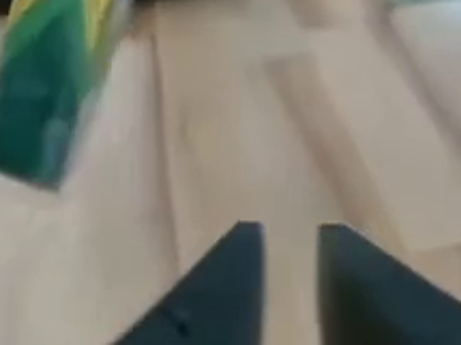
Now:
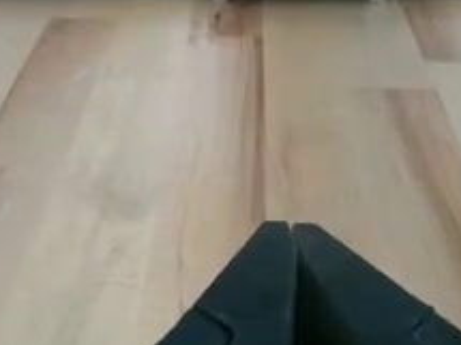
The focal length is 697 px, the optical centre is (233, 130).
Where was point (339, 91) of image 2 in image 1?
[226, 70]
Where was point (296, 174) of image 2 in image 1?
[194, 145]
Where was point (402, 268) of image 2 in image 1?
[286, 207]
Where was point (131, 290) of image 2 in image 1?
[60, 266]
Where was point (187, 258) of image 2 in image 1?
[105, 231]
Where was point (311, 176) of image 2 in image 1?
[206, 146]
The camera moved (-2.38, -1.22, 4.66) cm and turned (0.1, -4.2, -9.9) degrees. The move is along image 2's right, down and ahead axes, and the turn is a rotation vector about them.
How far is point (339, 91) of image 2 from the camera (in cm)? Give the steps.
Match in image 1: (226, 70)
Lens distortion: small
With the camera's turn undone = (226, 70) rotated by (-0.1, 4.2, 9.9) degrees = (287, 75)
Shift in x = 287 - 339 = -52 px
Pixels from centre = 287 - 233 = 54 px
Depth = (focal length * move right - pixels from centre * move ahead) / shift = (697 * (-2.38) - 54 * 4.66) / (-52) = (-1658.86 - 251.64) / (-52) = -1910.5 / (-52) = 36.7 cm
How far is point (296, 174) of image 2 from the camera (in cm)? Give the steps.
Match in image 1: (194, 145)
Lens distortion: small
With the camera's turn undone = (194, 145) rotated by (-0.1, 4.2, 9.9) degrees = (243, 144)
Shift in x = 243 - 296 = -53 px
Pixels from centre = 243 - 233 = 10 px
Depth = (focal length * move right - pixels from centre * move ahead) / shift = (697 * (-2.38) - 10 * 4.66) / (-53) = (-1658.86 - 46.6) / (-53) = -1705.46 / (-53) = 32.2 cm
